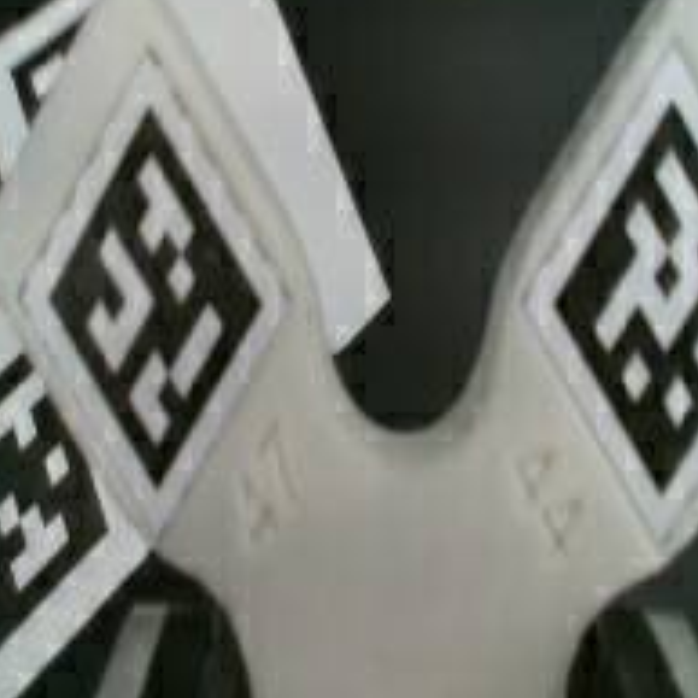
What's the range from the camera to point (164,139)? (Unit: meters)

Close to 0.07 meters.

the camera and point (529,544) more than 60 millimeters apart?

yes

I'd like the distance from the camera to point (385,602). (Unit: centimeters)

7 centimeters.

